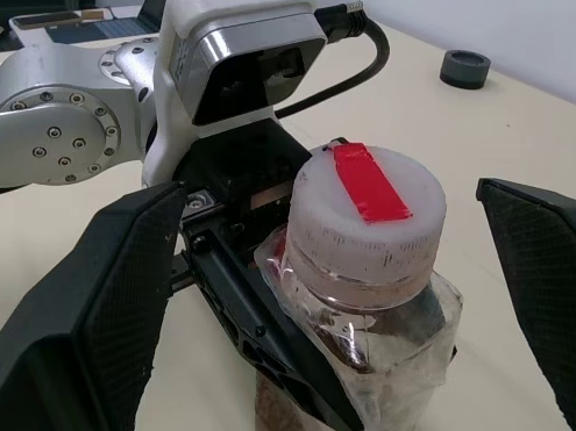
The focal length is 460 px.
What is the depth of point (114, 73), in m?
0.225
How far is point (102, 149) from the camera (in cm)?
23.2
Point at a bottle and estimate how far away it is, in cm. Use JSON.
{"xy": [360, 274], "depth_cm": 10.7}
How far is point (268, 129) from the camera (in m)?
0.199
